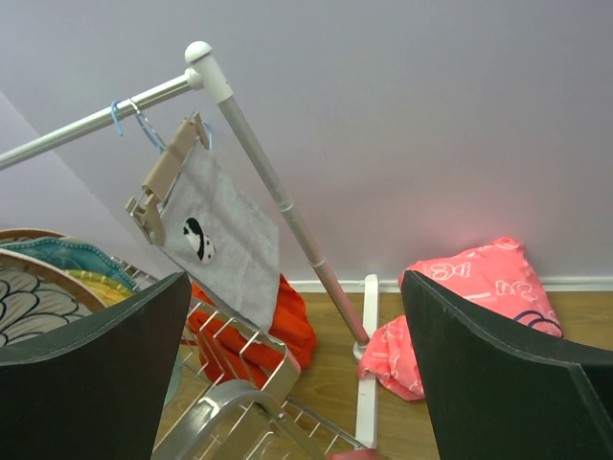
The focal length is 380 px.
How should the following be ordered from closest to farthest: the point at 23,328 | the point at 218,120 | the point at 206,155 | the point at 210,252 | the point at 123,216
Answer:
1. the point at 23,328
2. the point at 210,252
3. the point at 206,155
4. the point at 218,120
5. the point at 123,216

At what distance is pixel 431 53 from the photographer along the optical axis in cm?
51.9

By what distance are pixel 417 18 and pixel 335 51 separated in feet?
0.40

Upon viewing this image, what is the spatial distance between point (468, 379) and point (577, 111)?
0.57m

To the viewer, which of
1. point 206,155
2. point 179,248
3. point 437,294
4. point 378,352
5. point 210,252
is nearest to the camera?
point 437,294

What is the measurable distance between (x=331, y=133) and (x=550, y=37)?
1.083 ft

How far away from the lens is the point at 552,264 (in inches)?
27.13

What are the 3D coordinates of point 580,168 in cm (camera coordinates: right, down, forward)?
(40.9, -9.6, 55.8)

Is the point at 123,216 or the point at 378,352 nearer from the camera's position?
the point at 378,352

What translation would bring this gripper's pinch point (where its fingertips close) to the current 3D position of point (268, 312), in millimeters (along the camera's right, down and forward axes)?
(-55, 103, 422)

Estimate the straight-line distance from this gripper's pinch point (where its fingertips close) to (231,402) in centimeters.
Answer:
14.2

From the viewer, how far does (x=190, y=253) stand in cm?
46.6

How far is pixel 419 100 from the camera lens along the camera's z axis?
56.7 cm

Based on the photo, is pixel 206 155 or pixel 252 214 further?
pixel 252 214

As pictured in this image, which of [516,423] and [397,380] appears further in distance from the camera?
[397,380]

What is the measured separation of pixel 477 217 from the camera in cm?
67.2

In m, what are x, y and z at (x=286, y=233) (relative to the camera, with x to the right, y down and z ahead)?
(-0.050, 0.003, 0.857)

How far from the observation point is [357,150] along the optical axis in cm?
65.8

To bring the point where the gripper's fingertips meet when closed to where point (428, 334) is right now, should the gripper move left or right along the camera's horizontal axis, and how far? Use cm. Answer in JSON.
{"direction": "right", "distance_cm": 4.4}

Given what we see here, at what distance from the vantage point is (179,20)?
0.60 m

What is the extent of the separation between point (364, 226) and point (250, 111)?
0.31 meters

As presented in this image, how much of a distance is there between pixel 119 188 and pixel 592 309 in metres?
1.02

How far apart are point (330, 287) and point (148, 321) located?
498 mm

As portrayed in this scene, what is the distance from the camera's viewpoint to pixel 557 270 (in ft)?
2.28

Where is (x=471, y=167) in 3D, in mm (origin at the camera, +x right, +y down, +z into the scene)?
(266, -106, 612)

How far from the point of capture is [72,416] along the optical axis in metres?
0.08

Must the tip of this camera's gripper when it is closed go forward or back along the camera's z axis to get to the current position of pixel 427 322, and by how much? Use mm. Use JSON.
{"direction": "back", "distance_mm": 31}
